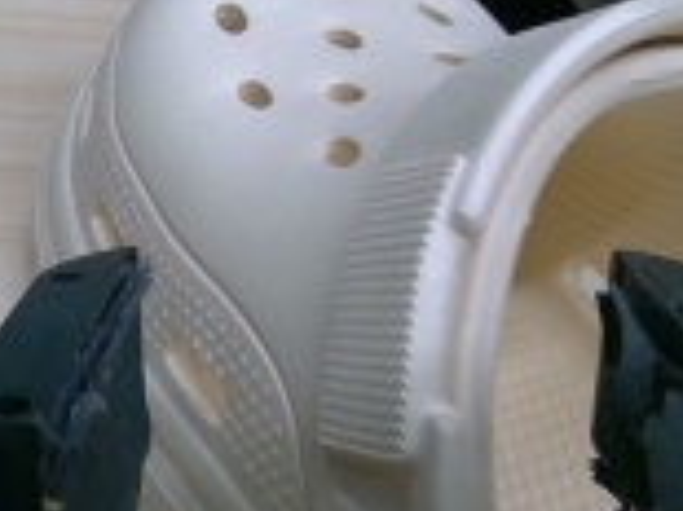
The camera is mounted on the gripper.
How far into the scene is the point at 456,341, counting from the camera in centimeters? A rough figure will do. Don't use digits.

eleven centimetres

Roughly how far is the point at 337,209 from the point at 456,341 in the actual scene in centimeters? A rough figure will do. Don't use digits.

five centimetres

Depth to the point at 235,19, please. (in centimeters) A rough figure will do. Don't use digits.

nineteen centimetres

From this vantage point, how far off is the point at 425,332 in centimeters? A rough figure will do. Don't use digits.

eleven centimetres

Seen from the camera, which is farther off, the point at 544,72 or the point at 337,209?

the point at 337,209

